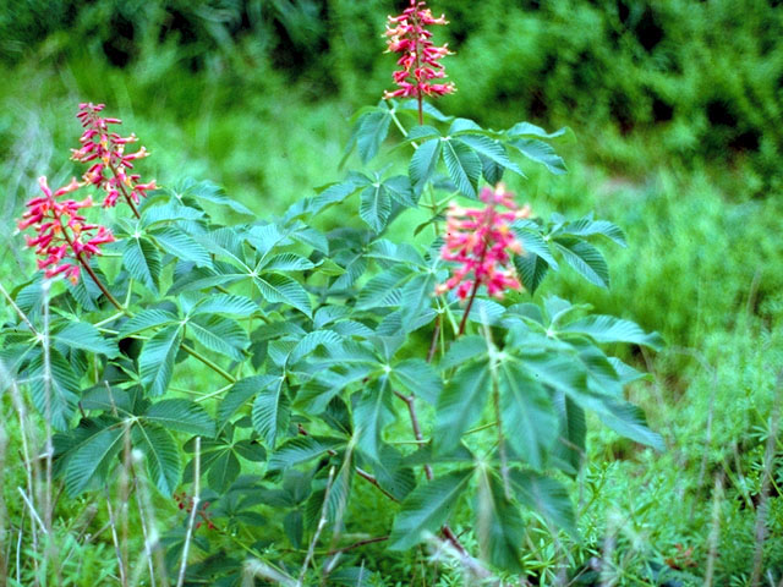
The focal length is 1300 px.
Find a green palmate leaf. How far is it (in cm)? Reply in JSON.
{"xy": [526, 413], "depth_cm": 137.5}
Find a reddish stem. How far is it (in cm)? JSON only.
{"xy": [476, 280], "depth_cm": 141.7}
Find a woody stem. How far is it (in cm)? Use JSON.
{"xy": [92, 273], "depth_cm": 160.3}
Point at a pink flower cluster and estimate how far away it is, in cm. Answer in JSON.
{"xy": [482, 245], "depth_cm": 142.1}
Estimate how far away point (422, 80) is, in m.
1.827
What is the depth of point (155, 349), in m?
1.587
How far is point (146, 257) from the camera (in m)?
1.660
